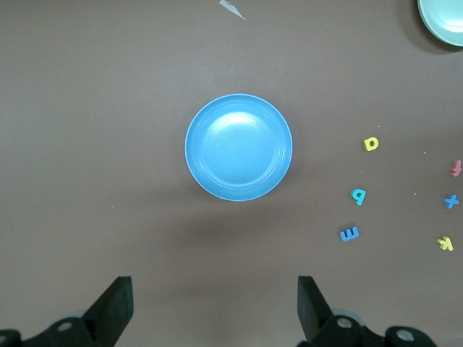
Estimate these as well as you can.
**Left or right of the gripper: the blue plate at (239, 141)?**
right

**Robot, how far up or down in your own frame do you need to shift to line up with the blue plate at (239, 141)? Round it. Say it as you would aloud.**
ten centimetres up

**Compute the distance along the gripper's forward axis from the finger tips to the blue plate at (239, 141). Round it. Say it as you would aloud.**
thirty-eight centimetres

